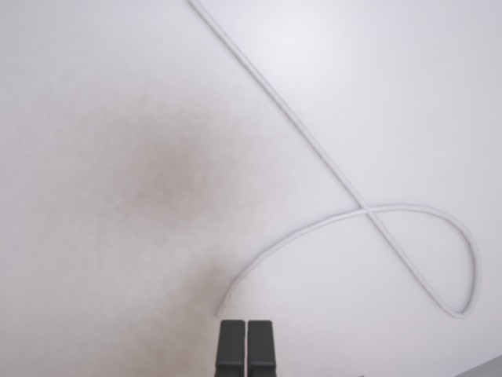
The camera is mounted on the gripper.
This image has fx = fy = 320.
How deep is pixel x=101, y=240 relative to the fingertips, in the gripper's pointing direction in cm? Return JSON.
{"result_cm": 9.4}

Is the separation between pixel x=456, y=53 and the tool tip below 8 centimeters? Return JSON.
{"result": false}

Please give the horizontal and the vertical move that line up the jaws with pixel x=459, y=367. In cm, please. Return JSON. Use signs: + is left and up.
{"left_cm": -15.0, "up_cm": -11.0}

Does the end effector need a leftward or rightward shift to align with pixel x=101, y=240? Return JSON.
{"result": "left"}

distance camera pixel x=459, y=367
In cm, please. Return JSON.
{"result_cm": 23.0}

